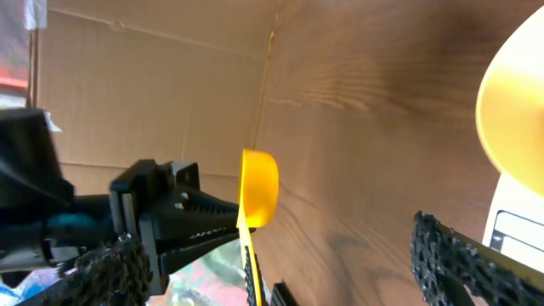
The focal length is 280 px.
nearest pick (point (286, 209), point (196, 196)) = point (196, 196)
nearest pick (point (456, 278), point (522, 153)) = point (456, 278)
nearest pick (point (176, 280), point (303, 42)) = point (303, 42)
real distance point (456, 278) to point (176, 280) = 1011 millimeters
point (522, 153) to point (303, 42) straight line = 528 millimeters
lens-to-point (178, 16) distance = 741 millimeters
point (178, 16) → point (196, 196) length = 666 millimeters
